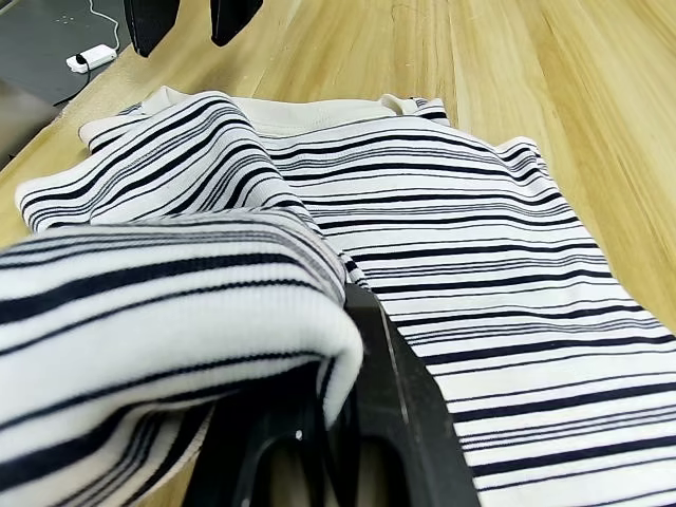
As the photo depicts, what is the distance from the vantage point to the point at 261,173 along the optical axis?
0.154 m

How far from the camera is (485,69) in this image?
11.16 inches

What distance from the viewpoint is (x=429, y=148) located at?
188 millimetres

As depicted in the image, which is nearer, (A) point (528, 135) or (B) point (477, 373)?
(B) point (477, 373)

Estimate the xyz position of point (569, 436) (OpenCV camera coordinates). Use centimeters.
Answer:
(8.9, 6.4, 12.3)

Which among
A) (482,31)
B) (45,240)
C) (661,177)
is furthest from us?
(482,31)

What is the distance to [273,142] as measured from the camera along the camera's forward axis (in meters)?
0.186

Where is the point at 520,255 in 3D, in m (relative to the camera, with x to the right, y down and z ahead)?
(0.092, -0.008, 0.163)

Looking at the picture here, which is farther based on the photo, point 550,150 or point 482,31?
point 482,31

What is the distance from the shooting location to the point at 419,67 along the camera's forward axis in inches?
10.81

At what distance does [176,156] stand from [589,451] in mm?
225

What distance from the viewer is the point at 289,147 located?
0.604 ft

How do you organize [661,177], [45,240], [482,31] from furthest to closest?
1. [482,31]
2. [661,177]
3. [45,240]

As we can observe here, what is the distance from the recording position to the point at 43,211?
15.4 centimetres

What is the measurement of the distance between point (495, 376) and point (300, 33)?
31.1cm

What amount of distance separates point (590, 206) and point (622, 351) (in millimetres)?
101

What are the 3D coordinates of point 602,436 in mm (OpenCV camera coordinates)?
(103, 65, 124)

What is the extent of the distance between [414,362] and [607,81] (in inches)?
15.17

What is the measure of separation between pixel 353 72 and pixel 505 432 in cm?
26.8

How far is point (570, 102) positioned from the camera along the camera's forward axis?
0.882ft

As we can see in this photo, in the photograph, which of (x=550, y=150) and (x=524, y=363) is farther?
(x=550, y=150)

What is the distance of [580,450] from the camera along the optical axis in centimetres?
12.1

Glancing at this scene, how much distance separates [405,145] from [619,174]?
164mm
